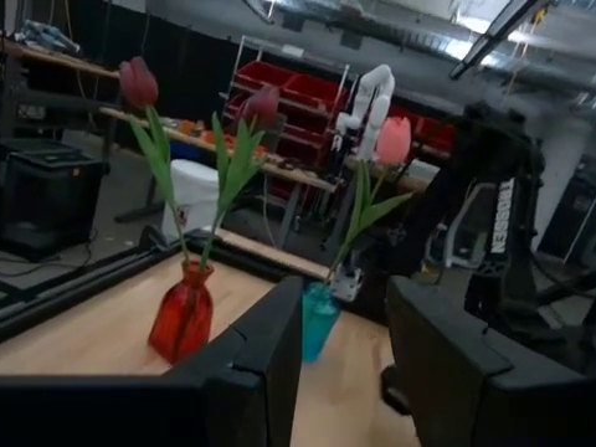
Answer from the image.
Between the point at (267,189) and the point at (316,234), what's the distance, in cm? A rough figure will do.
64 centimetres
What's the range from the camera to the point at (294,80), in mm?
3707 millimetres
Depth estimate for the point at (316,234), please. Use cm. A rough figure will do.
372 centimetres
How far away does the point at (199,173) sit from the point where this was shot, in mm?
2616 millimetres
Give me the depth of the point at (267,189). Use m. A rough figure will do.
3.43 metres
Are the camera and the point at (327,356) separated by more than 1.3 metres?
no
